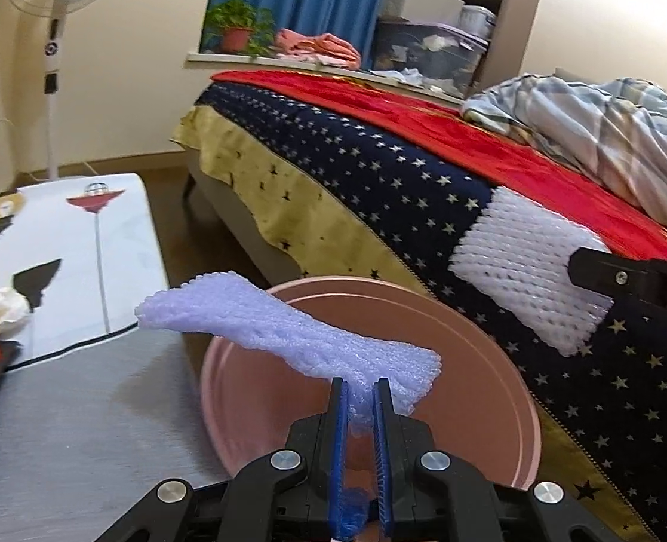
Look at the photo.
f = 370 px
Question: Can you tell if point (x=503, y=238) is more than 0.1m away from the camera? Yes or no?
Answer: yes

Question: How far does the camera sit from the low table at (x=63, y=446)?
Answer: 0.148m

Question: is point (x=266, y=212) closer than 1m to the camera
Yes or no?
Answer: yes

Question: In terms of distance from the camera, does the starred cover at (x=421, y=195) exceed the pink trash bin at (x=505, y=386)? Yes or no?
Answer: yes

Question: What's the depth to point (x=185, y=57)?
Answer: 1.234m

